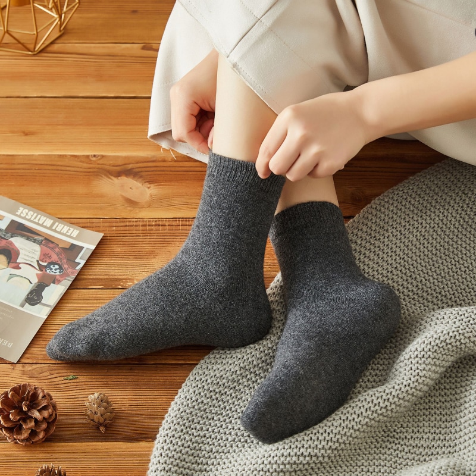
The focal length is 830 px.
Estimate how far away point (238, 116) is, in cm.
81.6
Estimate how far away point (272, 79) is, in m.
0.787
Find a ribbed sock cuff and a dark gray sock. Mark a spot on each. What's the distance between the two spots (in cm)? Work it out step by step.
Ribbed sock cuff: pixel (242, 174), depth: about 81.1 cm
Dark gray sock: pixel (318, 323), depth: about 82.5 cm
Offset across the image: about 16.7 cm
Depth offset = 82.5 - 81.1 = 1.4 cm
Distance = sqrt(offset across the image^2 + depth offset^2) = sqrt(16.7^2 + 1.4^2) = 16.8 cm
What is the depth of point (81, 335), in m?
0.851
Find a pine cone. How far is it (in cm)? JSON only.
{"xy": [99, 411], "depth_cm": 83.2}
